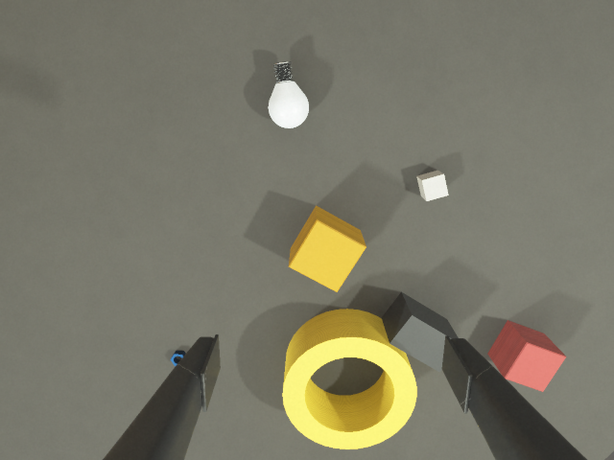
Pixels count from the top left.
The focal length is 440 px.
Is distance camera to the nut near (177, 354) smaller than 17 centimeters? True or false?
False.

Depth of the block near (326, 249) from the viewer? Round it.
Approximately 33 centimeters.

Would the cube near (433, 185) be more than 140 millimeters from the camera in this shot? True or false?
True.

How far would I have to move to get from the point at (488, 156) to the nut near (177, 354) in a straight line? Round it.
Approximately 32 centimeters.

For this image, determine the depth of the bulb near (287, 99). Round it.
Approximately 31 centimeters.

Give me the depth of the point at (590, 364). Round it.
Approximately 41 centimeters.

